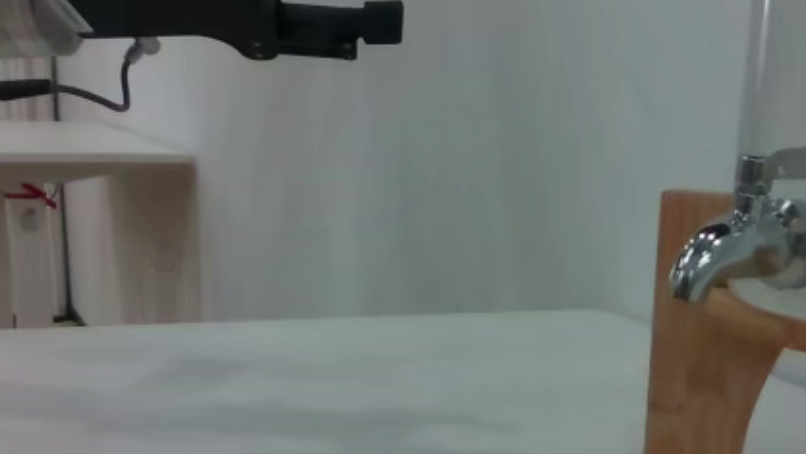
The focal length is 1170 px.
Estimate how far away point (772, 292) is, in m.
0.451
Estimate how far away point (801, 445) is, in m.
0.649
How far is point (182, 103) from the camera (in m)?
2.339
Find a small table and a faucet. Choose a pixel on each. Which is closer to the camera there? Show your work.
Small table: pixel (41, 149), depth ≈ 226.3 cm
Faucet: pixel (754, 232), depth ≈ 42.5 cm
Depths: 42.5 < 226.3
Closer to the camera: faucet
